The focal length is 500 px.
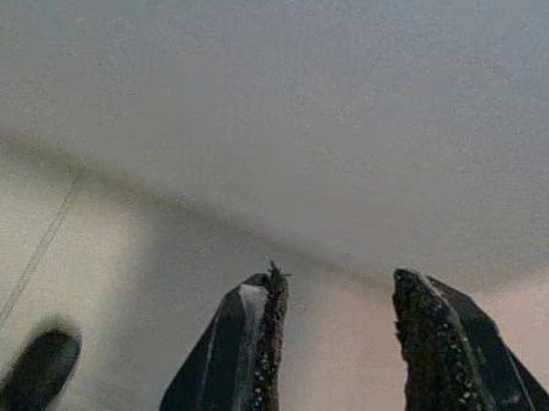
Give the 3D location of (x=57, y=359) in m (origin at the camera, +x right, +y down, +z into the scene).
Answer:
(-0.265, 0.189, 0.611)

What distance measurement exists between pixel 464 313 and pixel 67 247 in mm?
694

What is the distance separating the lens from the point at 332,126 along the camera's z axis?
289 millimetres

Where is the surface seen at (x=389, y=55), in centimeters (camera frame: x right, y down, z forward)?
(5.4, -6.9, 23.3)

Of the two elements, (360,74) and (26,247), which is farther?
(26,247)

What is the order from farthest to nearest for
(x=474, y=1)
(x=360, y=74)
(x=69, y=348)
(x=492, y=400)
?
(x=69, y=348) > (x=360, y=74) > (x=474, y=1) > (x=492, y=400)

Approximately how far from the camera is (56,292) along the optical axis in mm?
677

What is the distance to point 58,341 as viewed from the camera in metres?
0.629

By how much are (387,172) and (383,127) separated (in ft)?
0.133

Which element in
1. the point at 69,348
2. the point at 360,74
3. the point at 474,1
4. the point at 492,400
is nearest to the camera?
the point at 492,400

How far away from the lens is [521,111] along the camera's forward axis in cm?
22.9

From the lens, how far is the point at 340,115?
0.279 meters

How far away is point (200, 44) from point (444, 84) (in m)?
0.131

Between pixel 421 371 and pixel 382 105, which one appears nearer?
pixel 421 371

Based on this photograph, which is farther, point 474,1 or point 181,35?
point 181,35

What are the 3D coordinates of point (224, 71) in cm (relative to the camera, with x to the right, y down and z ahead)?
(-2.8, -7.5, 28.8)

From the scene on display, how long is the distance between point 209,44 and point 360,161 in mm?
111

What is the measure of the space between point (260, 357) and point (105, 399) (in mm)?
624

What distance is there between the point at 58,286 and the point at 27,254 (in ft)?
0.208

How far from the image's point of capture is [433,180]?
0.971 feet

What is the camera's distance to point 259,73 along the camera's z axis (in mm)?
277

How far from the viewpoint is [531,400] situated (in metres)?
0.069

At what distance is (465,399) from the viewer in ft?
0.234
